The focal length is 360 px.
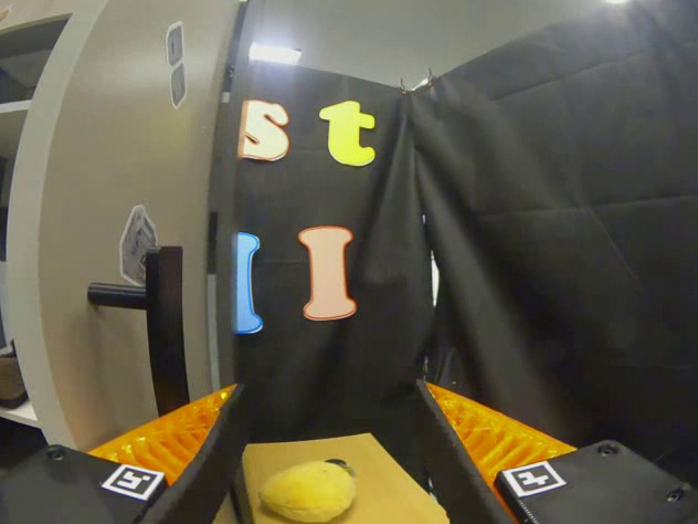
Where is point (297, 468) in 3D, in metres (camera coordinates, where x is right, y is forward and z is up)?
(-0.093, 0.579, -0.464)

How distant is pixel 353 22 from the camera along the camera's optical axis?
106.7 centimetres

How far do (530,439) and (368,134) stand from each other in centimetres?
120.4

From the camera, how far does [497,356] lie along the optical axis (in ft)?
2.677

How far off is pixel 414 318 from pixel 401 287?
0.120m

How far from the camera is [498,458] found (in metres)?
0.084

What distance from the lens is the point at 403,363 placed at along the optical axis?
1075 millimetres

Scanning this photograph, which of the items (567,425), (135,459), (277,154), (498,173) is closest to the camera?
(135,459)

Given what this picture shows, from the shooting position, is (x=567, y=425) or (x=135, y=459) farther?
(x=567, y=425)

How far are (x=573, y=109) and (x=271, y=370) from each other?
1108 millimetres

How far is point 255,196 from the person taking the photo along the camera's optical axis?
3.230 ft

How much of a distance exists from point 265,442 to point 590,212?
111.0cm

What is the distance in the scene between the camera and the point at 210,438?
3.89 inches

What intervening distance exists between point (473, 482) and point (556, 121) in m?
0.868

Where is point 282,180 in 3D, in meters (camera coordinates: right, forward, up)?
(-0.201, 1.021, 0.277)

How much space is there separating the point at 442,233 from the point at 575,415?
27.28 inches

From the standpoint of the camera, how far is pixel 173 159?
200 millimetres

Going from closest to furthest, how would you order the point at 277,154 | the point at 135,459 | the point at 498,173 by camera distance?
the point at 135,459 < the point at 498,173 < the point at 277,154

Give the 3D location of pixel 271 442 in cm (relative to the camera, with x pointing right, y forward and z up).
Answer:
(-23.0, 93.9, -63.9)

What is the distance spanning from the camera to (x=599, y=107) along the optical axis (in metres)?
0.552

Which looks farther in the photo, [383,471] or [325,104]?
[325,104]

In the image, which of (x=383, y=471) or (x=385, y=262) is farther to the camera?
(x=385, y=262)

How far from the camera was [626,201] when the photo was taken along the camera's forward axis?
526 mm
